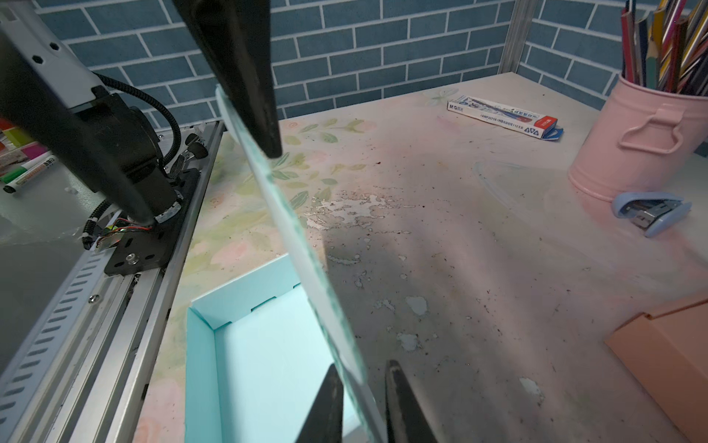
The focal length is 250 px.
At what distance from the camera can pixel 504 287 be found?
0.815 ft

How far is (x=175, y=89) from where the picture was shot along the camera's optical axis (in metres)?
0.54

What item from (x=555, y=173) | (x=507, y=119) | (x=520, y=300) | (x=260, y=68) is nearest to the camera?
(x=260, y=68)

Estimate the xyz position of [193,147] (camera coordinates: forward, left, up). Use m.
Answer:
(0.463, 0.310, 0.145)

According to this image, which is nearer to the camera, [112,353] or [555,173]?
[112,353]

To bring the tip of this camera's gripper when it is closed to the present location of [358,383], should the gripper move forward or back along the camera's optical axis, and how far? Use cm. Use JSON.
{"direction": "back", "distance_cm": 2.3}

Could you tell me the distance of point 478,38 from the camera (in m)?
0.61

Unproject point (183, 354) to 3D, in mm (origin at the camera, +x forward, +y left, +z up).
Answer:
(234, 167, -108)

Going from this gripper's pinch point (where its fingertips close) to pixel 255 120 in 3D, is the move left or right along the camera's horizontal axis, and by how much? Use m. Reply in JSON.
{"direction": "left", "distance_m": 0.042}

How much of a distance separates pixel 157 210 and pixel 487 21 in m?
0.77

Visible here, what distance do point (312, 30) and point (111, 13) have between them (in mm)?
352

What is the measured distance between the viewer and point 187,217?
0.36m

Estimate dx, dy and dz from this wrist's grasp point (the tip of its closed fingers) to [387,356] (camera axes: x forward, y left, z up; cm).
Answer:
(12.1, -2.4, -5.0)

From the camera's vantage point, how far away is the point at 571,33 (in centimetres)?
51.2

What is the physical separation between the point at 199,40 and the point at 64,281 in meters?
0.39

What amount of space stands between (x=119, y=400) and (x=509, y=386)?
325mm

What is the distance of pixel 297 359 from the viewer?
0.716 ft

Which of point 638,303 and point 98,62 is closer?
point 638,303

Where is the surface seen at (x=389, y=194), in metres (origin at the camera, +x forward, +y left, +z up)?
(0.358, -0.043, 0.050)

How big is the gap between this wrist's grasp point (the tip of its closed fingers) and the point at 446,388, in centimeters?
13.9

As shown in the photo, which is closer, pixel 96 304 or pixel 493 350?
pixel 493 350

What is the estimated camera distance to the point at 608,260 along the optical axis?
258mm

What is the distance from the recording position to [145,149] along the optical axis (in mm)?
298

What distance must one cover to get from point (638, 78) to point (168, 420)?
51.7 centimetres

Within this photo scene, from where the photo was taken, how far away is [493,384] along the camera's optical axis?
0.20m

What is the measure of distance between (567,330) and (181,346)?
353 millimetres

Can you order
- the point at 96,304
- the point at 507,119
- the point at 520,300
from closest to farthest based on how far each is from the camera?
1. the point at 520,300
2. the point at 96,304
3. the point at 507,119
